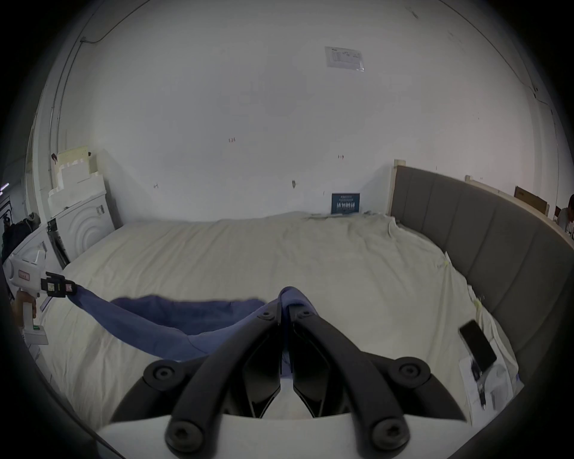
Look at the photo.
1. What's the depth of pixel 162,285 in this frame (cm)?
43.8 cm
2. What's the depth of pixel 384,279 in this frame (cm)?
42.5 cm
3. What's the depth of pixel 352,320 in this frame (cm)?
32.6 cm
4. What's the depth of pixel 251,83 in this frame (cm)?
70.0 cm
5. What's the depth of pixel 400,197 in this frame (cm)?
75.7 cm
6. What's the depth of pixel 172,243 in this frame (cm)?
69.8 cm
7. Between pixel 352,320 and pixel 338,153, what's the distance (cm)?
84.0 cm
